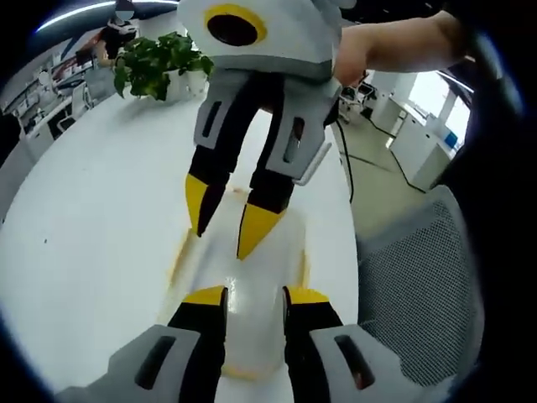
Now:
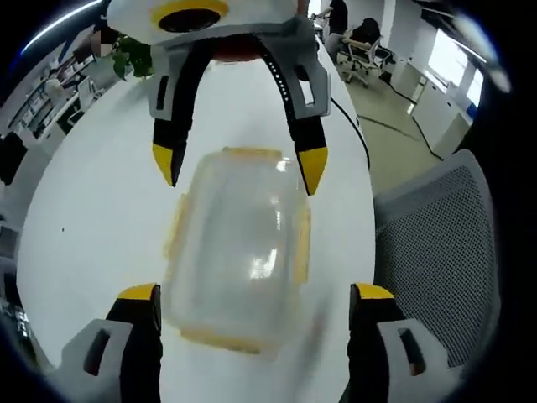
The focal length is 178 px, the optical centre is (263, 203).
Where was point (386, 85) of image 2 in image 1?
[366, 120]
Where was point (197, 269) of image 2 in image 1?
hidden
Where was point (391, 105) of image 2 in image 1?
[370, 140]
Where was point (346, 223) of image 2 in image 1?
[333, 259]
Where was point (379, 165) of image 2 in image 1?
[357, 200]
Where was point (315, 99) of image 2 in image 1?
moved
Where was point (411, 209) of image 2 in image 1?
[392, 243]
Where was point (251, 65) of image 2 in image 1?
hidden
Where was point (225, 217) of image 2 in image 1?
[220, 253]
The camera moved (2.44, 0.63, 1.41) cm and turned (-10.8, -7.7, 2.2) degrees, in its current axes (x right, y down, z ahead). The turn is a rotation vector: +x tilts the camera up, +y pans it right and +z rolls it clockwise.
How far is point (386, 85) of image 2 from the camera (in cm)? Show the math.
In image 1: (366, 120)
Lens distortion: too large to triangulate
Estimated depth ≈ 205.8 cm
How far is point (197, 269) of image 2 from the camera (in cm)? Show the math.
In image 1: hidden, so can't triangulate
Estimated depth ≈ 19.2 cm
